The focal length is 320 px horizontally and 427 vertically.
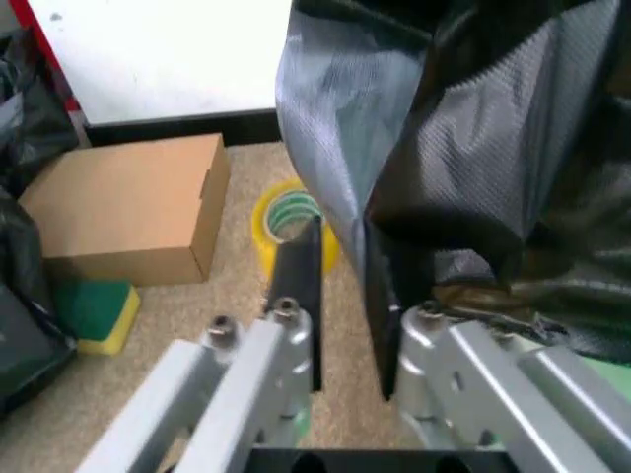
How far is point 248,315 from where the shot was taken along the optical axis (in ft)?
1.308

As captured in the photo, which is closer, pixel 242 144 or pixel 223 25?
pixel 223 25

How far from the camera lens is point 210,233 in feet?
1.519

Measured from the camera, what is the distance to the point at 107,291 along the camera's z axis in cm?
40.8

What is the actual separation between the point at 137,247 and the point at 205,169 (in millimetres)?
128

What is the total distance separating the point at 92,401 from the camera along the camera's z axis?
35.5 centimetres

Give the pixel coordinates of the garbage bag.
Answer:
(462, 148)

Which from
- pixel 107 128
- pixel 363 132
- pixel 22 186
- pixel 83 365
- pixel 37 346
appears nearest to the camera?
pixel 363 132

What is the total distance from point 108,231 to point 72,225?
0.187 ft

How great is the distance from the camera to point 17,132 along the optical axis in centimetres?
44.7

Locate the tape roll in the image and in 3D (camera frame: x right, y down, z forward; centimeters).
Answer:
(288, 219), at (-3.6, -2.0, 46.9)

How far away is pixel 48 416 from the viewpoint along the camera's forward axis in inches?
13.80

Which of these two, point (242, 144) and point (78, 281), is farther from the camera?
point (242, 144)

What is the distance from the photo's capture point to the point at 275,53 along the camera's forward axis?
1.665ft

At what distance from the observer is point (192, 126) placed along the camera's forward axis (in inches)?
23.12

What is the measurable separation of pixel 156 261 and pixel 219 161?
0.161 m

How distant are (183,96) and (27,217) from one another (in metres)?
0.283

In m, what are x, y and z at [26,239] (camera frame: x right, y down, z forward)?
(-0.302, 0.002, 0.333)

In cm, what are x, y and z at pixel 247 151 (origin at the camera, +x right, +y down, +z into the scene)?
(-12.1, -11.9, 59.1)
